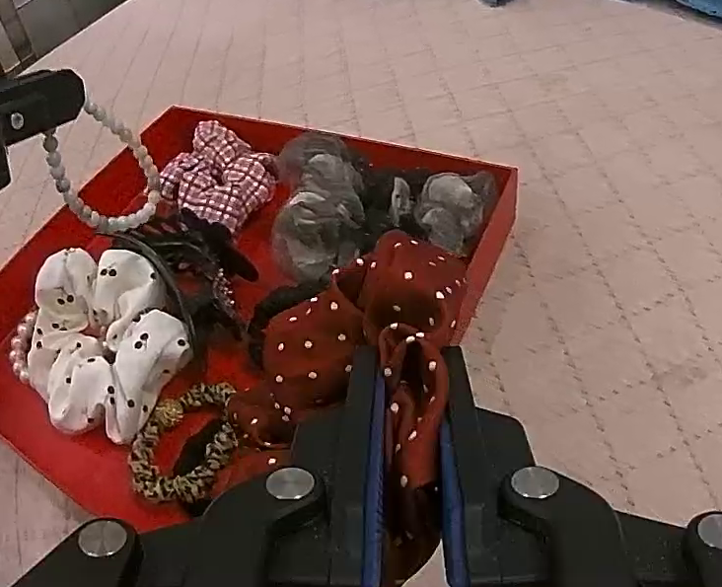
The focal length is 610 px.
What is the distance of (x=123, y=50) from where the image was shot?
56.0cm

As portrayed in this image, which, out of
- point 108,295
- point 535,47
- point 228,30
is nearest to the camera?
point 108,295

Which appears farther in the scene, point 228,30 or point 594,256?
point 228,30

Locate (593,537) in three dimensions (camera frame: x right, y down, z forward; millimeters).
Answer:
(30, 34, 73)

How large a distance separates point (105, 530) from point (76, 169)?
16.23 inches

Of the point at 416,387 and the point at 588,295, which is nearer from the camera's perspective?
the point at 416,387

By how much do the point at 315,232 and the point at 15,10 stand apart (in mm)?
920

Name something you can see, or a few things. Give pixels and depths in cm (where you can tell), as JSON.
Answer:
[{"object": "dark red polka-dot scrunchie", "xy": [349, 325], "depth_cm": 12.8}, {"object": "red tray", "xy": [14, 374], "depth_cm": 29.1}, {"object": "grey bead bracelet", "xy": [83, 177]}]

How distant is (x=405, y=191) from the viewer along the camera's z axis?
0.286 metres

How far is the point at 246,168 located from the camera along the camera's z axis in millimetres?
335

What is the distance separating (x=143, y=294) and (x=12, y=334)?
111mm

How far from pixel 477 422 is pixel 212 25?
56.3 centimetres

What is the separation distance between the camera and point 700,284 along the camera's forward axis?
27.0 centimetres

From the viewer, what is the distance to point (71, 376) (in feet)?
0.822

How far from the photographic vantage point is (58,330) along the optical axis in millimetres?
267

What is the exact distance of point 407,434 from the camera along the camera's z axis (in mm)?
105

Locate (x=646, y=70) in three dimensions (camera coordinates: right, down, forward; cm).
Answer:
(21.2, -16.1, 39.1)

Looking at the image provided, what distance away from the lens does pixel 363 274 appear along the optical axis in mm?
135
